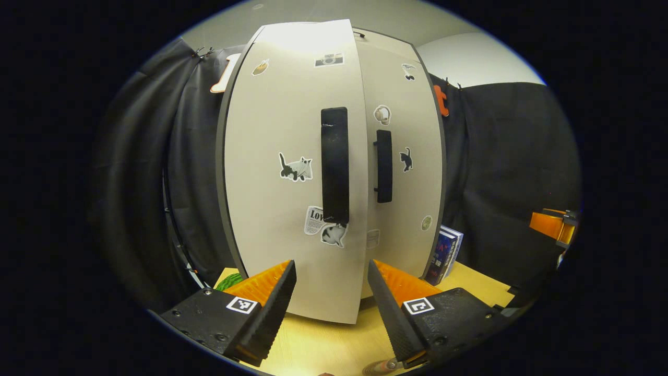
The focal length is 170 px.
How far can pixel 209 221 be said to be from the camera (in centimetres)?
56.4

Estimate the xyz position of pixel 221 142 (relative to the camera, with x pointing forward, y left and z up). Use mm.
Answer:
(232, 196, 96)

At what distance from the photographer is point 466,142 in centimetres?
61.8

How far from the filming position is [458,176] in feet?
2.08

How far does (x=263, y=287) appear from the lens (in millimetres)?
91

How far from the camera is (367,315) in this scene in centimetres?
35.5

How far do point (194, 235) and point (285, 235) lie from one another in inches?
24.18

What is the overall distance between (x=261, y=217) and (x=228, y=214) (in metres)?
0.08

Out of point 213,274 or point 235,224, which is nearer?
point 235,224

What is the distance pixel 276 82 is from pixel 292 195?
0.20 m

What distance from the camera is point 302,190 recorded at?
0.21m

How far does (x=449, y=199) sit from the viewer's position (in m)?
0.66

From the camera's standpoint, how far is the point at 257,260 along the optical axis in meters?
0.26

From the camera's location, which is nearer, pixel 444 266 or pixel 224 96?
pixel 224 96

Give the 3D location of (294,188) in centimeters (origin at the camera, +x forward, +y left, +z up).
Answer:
(21.5, 5.2, 0.3)

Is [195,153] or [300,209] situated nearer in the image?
[300,209]

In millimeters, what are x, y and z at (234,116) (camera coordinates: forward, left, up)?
(220, 168, 143)

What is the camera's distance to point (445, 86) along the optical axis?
0.56 meters

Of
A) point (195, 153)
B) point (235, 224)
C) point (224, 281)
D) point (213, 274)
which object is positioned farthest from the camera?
point (213, 274)

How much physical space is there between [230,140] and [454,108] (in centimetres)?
95.8

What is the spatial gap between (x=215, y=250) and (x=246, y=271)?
0.50 meters

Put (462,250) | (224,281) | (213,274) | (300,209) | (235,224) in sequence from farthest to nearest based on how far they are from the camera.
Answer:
1. (462,250)
2. (213,274)
3. (224,281)
4. (235,224)
5. (300,209)

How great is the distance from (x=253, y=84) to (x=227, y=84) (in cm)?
8.7
